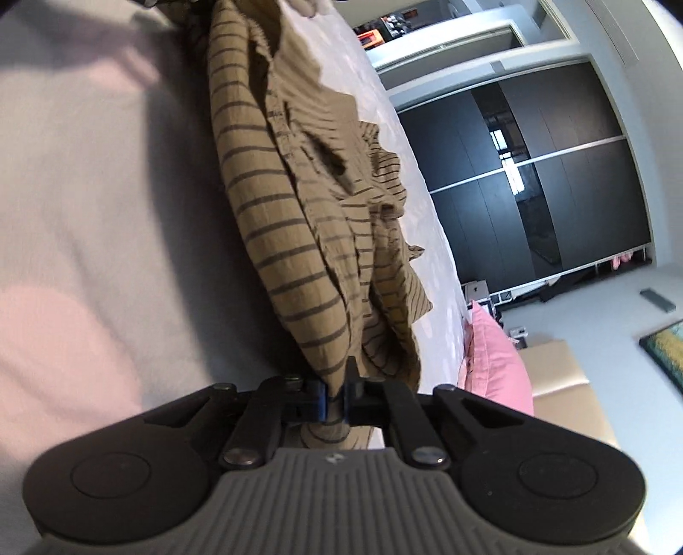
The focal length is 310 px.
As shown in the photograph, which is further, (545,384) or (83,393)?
(545,384)

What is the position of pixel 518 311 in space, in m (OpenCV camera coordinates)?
(1.242, 0.170, 1.941)

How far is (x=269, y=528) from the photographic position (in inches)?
1.51

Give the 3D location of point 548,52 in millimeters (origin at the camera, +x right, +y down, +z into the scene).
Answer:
(1421, -1587, 1344)

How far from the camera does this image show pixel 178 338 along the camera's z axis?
12.9cm

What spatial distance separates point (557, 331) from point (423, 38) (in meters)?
2.68

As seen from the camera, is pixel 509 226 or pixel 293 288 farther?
pixel 509 226

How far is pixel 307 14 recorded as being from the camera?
42.4cm

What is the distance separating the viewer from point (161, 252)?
0.430ft

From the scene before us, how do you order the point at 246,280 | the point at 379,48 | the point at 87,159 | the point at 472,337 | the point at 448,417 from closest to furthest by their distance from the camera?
the point at 448,417 → the point at 87,159 → the point at 246,280 → the point at 472,337 → the point at 379,48

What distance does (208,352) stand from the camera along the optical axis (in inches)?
5.65

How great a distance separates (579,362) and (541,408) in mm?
456

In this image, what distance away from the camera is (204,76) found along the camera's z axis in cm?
17.2

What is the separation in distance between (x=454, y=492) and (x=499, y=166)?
2.21 m

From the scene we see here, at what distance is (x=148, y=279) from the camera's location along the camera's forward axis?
0.12 meters

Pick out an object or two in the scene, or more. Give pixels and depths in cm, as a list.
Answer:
- dark sliding wardrobe (533, 192): 178.5 cm
- bed cover (86, 213): 9.7 cm

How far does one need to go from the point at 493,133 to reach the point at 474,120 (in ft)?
0.50

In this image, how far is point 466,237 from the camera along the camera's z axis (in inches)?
78.86
